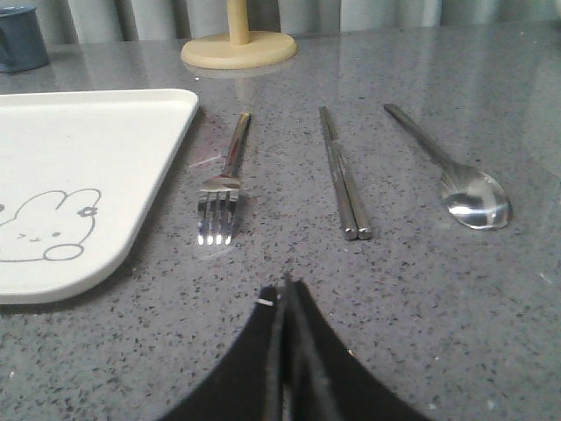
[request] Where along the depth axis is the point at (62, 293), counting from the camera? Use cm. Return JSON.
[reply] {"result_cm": 19.3}
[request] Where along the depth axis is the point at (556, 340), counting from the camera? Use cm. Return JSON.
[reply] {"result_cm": 17.2}
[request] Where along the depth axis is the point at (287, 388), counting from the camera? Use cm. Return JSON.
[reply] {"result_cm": 9.5}
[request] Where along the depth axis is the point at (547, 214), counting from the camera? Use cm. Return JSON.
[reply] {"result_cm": 24.2}
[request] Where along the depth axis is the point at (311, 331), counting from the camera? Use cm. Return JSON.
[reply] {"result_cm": 8.7}
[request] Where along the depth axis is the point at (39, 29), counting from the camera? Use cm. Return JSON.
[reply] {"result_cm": 54.8}
